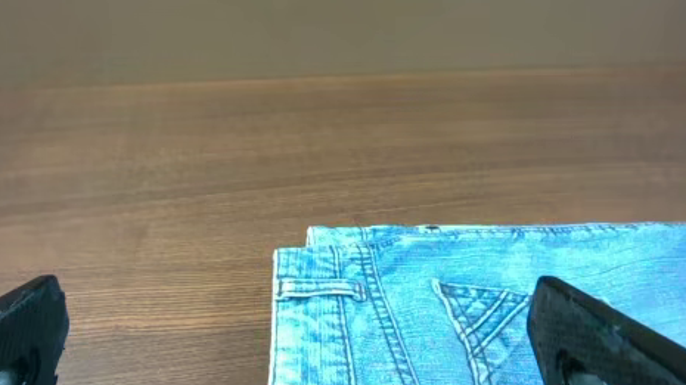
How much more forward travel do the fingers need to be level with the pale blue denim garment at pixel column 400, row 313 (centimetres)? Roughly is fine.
around 12 cm
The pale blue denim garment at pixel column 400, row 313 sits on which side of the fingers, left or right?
right
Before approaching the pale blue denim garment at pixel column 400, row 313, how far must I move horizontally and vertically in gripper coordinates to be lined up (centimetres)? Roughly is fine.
right by 6 cm, down by 14 cm
